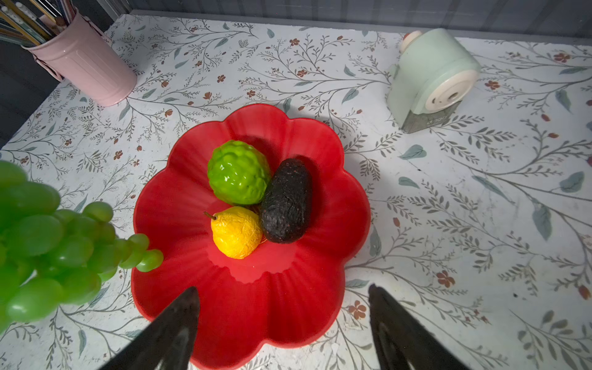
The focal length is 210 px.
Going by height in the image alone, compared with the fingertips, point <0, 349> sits lower.
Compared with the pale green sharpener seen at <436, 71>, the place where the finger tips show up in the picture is lower.
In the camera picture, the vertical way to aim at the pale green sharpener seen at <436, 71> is up.
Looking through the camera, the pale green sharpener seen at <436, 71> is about 19.7cm away.
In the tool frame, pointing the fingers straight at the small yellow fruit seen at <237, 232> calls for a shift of 4.6cm left and 4.9cm down.
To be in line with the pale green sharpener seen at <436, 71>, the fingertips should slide 14.7cm right.
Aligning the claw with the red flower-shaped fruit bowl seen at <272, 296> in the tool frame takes 1.1cm left and 10.6cm down.
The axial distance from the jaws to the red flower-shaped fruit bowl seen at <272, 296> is 7.8cm.
